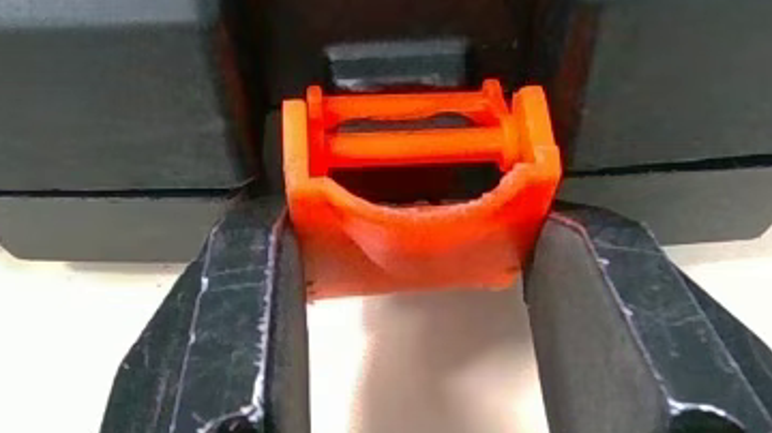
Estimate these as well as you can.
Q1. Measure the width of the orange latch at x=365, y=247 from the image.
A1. 0.028 meters

